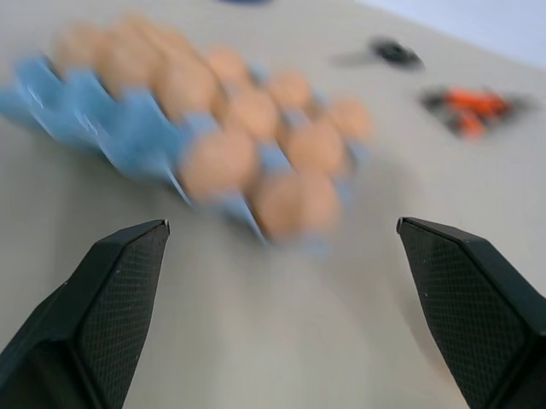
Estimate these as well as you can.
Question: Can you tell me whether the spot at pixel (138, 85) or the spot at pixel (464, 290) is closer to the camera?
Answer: spot at pixel (464, 290)

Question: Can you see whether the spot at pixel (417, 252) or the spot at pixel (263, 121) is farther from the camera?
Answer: spot at pixel (263, 121)

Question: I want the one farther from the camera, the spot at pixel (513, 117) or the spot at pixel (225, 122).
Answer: spot at pixel (513, 117)

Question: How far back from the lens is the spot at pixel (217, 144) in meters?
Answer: 0.181

